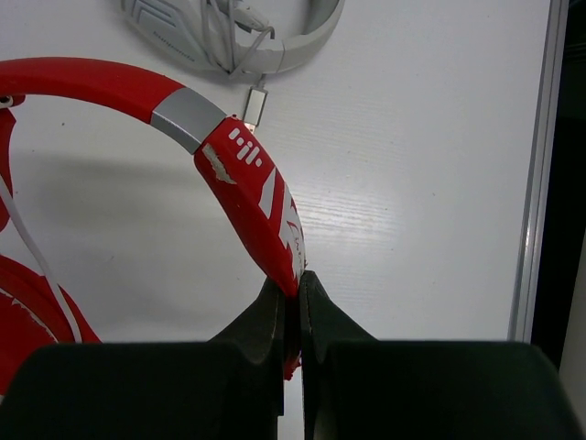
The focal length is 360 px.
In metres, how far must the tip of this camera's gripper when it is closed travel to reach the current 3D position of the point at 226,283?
0.23

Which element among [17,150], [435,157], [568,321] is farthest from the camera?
[568,321]

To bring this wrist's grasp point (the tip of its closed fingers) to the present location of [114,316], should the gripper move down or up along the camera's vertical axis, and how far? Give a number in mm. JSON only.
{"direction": "down", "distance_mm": 68}

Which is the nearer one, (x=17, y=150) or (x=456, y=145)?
(x=17, y=150)

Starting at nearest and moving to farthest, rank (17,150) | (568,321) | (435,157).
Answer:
(17,150) < (435,157) < (568,321)

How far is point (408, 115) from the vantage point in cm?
38.8

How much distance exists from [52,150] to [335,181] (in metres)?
0.27

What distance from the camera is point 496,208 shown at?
0.41 metres

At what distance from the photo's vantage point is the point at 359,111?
379mm

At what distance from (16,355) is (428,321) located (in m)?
0.36

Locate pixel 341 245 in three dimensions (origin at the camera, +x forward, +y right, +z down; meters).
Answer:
(0.379, 0.043, 0.022)

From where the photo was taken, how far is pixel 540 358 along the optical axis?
0.112 feet

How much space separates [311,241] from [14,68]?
0.976 ft

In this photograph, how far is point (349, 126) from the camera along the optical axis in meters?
0.38

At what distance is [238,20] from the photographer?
0.927ft

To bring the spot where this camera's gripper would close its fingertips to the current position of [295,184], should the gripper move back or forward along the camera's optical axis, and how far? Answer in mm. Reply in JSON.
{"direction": "forward", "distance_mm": 221}

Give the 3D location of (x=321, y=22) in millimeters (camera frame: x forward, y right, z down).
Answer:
(319, 20, -180)

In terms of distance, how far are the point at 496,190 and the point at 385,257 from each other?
0.501 feet

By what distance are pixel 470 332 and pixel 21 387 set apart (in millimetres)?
445

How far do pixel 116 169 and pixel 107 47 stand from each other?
0.381 ft

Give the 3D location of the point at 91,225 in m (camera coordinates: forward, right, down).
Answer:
(0.341, -0.199, 0.000)

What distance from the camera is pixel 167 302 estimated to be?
35.3 cm

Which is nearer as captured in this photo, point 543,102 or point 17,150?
point 17,150

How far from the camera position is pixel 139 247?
13.71 inches

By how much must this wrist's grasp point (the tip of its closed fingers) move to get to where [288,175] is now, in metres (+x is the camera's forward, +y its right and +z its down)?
(0.220, -0.008, -0.072)

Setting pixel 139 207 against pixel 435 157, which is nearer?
pixel 139 207

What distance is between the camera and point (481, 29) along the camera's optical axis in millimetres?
399
